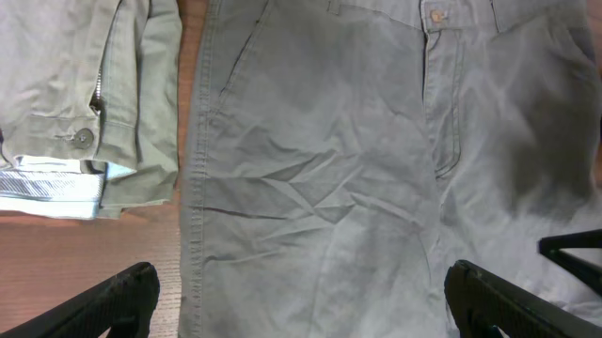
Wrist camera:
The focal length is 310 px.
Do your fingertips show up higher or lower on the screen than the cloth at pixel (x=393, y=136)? In the picture, the fingertips appear lower than the cloth at pixel (x=393, y=136).
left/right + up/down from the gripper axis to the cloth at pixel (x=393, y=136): Move the gripper 4.0 inches right and 1.9 inches down.
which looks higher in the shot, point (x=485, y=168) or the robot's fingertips Point (x=485, y=168) is higher in the shot.
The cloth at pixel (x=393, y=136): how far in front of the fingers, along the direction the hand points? Around 10.2 inches forward.
